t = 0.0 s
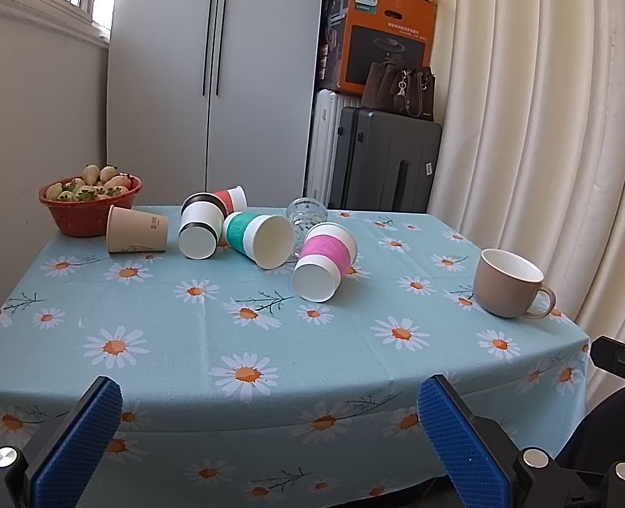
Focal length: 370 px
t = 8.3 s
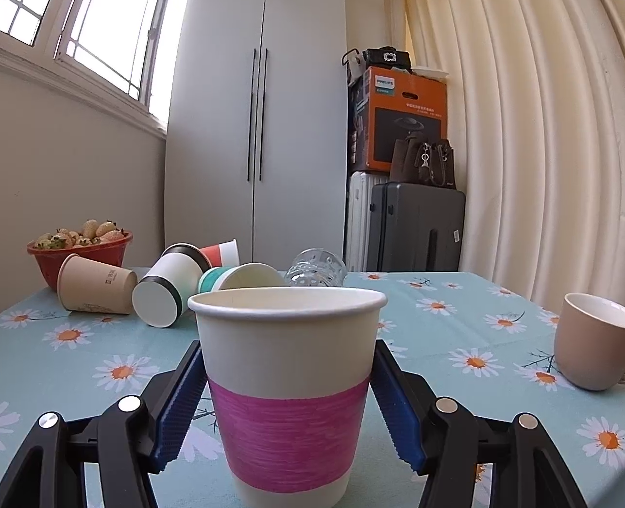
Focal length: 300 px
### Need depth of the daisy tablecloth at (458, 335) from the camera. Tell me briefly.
Its depth is about 295 mm.

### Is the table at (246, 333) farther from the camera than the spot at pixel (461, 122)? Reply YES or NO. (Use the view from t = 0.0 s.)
NO.

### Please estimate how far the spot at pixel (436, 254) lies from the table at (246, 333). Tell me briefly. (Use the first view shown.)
approx 409 mm

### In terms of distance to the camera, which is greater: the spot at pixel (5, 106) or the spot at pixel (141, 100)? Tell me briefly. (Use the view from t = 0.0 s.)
Looks like the spot at pixel (141, 100).

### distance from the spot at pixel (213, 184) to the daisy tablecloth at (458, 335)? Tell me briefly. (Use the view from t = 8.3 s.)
Straight line: 1472 mm.

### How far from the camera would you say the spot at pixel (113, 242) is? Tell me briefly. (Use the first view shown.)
I'd say 457 mm.

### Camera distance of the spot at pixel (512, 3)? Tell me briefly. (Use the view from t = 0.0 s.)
It's roughly 953 mm from the lens.

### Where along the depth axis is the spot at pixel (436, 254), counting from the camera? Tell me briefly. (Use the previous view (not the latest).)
It's about 647 mm away.

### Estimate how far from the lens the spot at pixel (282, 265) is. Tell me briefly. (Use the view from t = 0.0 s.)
The spot at pixel (282, 265) sits about 520 mm away.

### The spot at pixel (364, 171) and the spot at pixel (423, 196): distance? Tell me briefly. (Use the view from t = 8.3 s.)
383 mm

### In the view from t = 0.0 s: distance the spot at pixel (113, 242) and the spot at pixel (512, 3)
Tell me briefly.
About 1417 mm.

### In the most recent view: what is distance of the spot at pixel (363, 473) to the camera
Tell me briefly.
Roughly 124 mm from the viewpoint.

